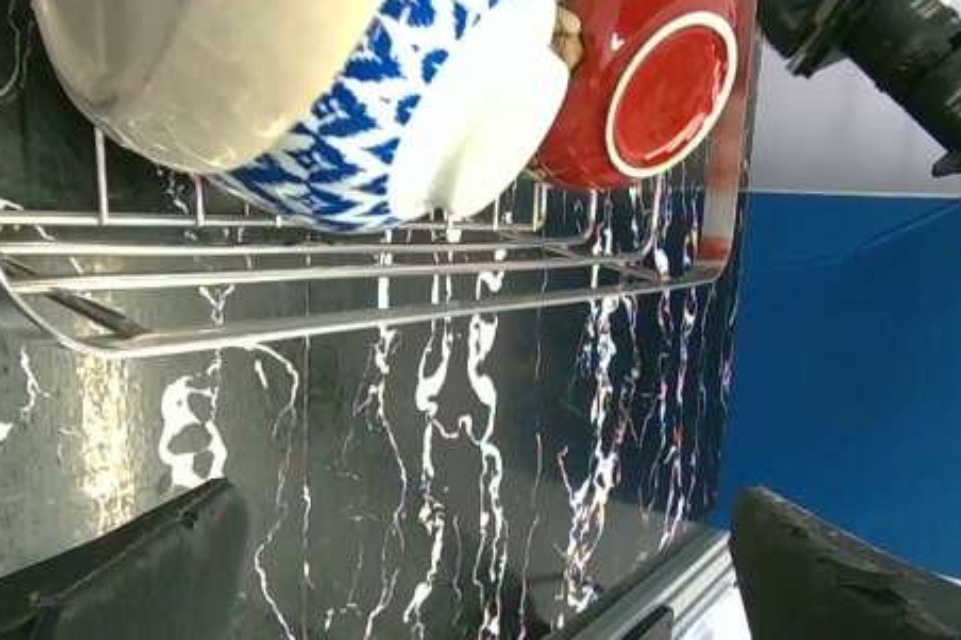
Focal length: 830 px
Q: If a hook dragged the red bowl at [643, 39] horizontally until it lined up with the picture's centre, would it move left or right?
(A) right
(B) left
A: B
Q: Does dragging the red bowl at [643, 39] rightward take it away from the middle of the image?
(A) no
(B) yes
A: B
